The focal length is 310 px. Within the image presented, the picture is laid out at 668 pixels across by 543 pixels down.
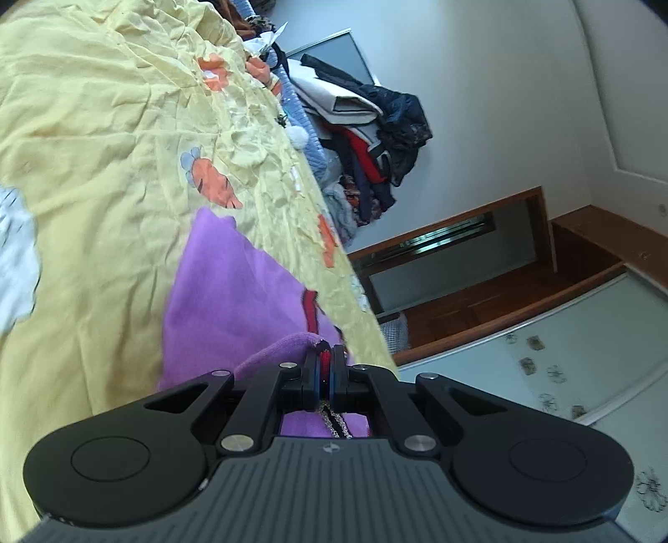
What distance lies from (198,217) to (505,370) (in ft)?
5.00

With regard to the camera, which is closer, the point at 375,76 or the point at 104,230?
the point at 104,230

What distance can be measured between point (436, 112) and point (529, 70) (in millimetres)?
1008

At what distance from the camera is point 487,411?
0.239 feet

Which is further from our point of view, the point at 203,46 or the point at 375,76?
the point at 375,76

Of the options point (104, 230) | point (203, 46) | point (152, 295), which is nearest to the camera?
point (104, 230)

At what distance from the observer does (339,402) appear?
0.10 meters

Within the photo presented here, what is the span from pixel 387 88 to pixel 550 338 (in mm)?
2026

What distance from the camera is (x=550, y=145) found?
6.503 feet

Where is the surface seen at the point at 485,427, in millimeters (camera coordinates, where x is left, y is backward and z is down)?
(-37, -61, 35)

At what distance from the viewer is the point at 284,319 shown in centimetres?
32.2

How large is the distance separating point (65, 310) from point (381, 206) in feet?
7.39

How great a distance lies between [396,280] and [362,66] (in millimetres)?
2875

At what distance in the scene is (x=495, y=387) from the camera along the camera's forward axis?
1.25m

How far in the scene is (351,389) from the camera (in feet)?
0.32

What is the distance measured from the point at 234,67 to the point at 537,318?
1.79m

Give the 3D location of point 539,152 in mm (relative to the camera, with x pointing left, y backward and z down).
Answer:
(-1781, -2034, -1079)

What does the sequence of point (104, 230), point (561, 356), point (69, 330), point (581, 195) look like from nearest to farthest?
point (69, 330), point (104, 230), point (561, 356), point (581, 195)

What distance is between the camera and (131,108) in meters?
0.18

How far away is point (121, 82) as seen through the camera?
16.8 cm

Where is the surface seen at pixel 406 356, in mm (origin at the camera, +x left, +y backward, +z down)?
(-438, -1693, 431)

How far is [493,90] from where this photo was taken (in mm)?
1886

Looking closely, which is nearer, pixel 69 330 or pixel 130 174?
pixel 69 330
